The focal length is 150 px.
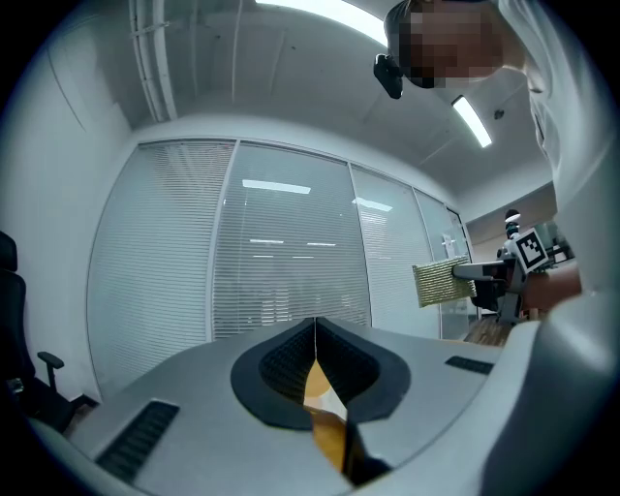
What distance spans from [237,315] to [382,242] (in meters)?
1.247

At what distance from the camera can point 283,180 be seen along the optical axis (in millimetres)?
1080

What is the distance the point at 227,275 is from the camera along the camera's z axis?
2.574 feet

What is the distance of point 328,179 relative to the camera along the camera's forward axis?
1.241m

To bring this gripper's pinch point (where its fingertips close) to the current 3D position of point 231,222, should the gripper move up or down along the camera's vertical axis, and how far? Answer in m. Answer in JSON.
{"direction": "up", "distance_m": 0.206}

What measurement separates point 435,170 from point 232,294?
13.725 feet

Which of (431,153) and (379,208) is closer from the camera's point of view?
(379,208)

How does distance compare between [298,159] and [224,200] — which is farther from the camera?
[298,159]

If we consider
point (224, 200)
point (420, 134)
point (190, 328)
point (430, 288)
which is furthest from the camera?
point (420, 134)

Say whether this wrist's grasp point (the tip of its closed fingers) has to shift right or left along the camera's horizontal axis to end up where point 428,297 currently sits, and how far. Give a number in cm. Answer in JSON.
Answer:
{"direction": "right", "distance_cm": 22.6}

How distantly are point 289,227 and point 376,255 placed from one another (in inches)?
29.69

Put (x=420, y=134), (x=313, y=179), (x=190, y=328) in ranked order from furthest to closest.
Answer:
1. (x=420, y=134)
2. (x=313, y=179)
3. (x=190, y=328)

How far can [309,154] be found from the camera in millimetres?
1258

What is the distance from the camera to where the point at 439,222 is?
1.843 m

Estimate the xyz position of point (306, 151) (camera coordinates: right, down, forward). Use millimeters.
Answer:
(-65, -891, 1239)

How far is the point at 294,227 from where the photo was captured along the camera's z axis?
100.6cm

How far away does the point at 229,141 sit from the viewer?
3.317 feet

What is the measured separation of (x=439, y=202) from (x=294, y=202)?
102.96 inches

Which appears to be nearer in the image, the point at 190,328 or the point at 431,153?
the point at 190,328

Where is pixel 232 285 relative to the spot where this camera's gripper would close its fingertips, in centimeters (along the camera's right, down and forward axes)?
(-48.7, 17.9, 67.0)

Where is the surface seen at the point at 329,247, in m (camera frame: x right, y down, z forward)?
(0.120, 0.012, 1.057)

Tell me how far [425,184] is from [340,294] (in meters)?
2.431

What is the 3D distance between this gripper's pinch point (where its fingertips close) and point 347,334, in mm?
36

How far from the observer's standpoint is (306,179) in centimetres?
115.7

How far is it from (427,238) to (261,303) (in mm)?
1963

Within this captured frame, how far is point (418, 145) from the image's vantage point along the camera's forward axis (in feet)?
7.203

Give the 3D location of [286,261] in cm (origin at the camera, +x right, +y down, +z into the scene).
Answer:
(-17.5, 9.8, 92.7)
